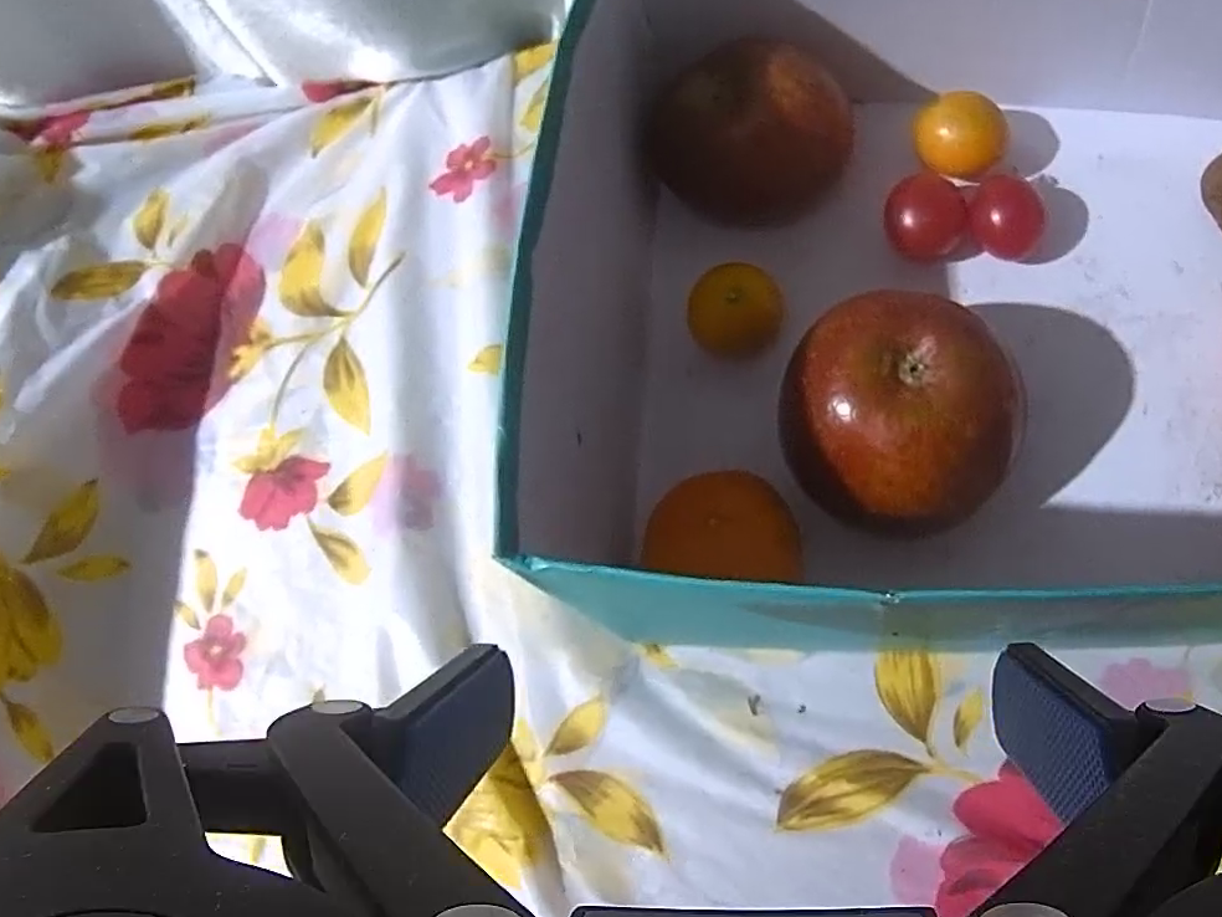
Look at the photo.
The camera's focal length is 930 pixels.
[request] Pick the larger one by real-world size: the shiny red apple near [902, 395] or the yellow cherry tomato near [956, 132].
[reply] The shiny red apple
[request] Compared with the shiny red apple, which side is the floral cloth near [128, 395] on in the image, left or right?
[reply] Left
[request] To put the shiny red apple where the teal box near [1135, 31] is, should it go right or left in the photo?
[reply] Right
